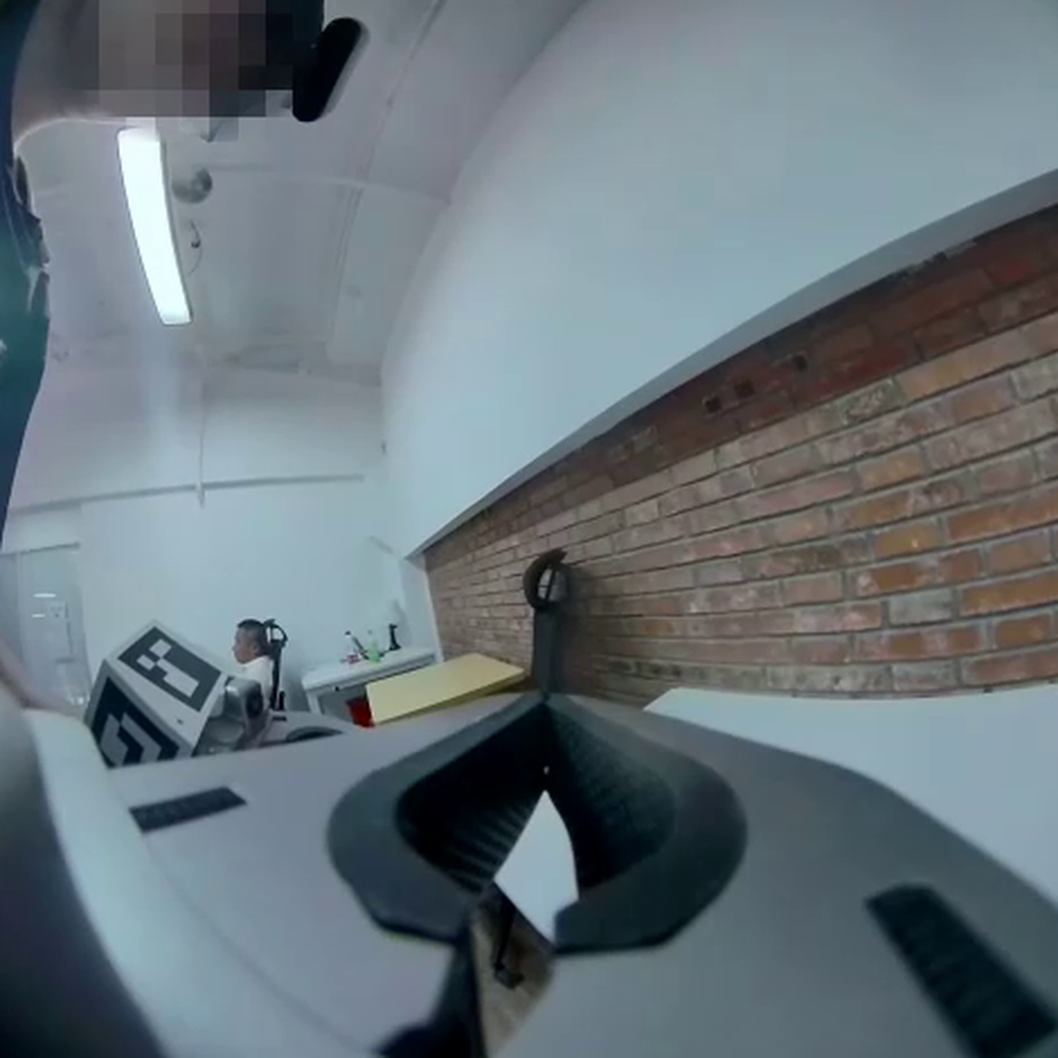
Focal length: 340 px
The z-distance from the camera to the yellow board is 1292 millimeters.
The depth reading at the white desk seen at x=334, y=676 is 1474 millimeters.
